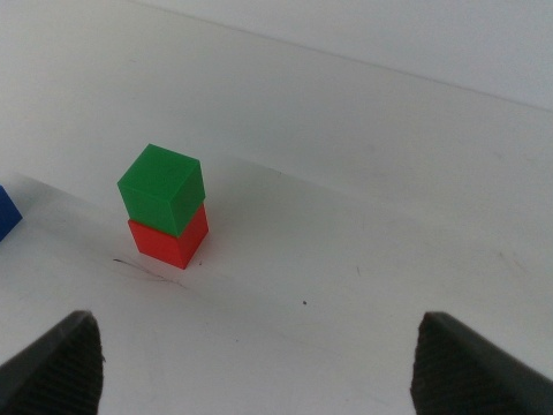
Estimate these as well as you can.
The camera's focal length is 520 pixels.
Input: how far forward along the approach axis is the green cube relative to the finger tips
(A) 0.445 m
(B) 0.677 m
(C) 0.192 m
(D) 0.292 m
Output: (D)
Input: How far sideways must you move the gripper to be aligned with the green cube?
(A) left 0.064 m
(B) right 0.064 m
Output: (A)
